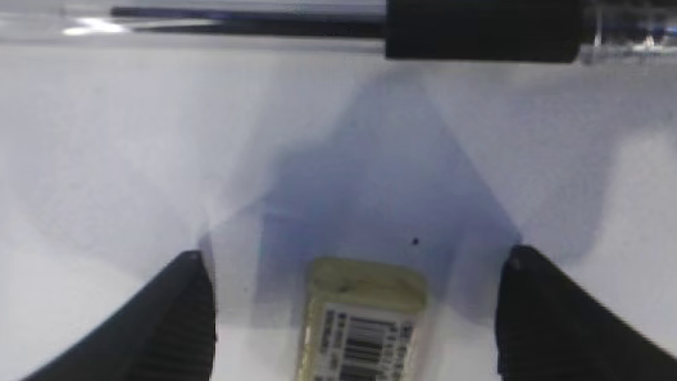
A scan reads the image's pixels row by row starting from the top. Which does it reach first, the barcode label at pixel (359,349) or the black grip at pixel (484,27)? the black grip
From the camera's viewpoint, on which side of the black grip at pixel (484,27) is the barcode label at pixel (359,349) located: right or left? left
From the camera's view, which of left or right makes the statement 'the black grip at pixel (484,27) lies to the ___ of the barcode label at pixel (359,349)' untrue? left
